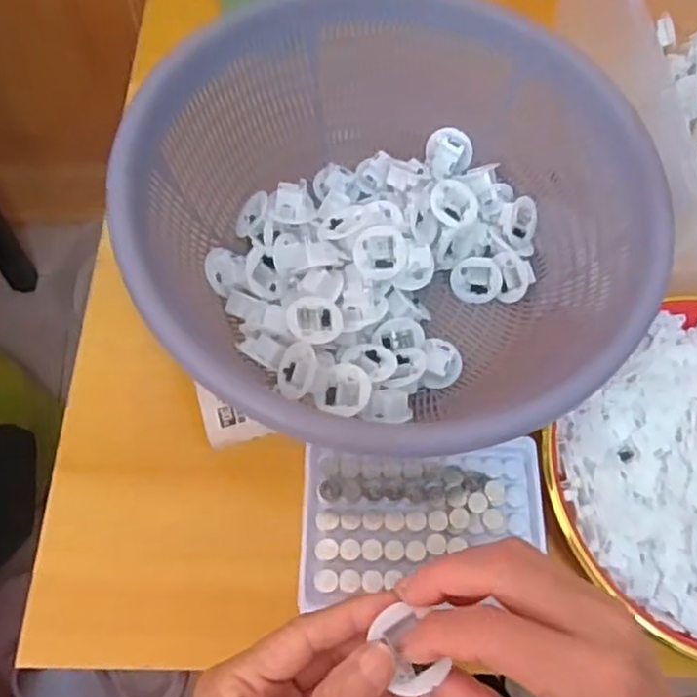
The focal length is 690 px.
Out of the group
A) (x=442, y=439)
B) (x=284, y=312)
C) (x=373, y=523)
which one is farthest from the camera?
(x=284, y=312)

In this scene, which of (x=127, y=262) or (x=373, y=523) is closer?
(x=127, y=262)

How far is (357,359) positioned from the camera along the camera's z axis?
16.28 inches

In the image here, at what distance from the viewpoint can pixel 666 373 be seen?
1.419 ft

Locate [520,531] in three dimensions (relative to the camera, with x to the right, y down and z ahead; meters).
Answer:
(0.094, 0.100, 0.375)

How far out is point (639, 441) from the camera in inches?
16.21

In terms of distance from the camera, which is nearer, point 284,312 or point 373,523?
point 373,523

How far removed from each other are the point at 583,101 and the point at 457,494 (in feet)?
0.791

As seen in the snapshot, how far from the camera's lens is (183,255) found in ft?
1.333

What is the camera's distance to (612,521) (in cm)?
38.8

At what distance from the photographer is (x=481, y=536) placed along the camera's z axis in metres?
0.370

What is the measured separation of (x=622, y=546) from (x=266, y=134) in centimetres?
33.3

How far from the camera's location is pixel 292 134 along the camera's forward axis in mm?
470

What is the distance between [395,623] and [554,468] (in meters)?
0.166

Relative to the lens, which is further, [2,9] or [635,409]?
[2,9]

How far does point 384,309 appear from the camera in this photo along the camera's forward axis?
0.424m

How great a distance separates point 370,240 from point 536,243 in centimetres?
12.0

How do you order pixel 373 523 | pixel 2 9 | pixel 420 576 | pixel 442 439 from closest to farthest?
pixel 420 576
pixel 442 439
pixel 373 523
pixel 2 9

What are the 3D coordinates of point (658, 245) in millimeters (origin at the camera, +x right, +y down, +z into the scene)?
(162, -54, 360)

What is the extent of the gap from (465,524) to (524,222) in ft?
0.683

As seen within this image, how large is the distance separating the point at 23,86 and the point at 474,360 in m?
0.671

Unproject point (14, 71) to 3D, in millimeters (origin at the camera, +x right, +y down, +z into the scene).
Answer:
(-380, -315, 800)

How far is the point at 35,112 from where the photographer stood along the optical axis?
0.858m
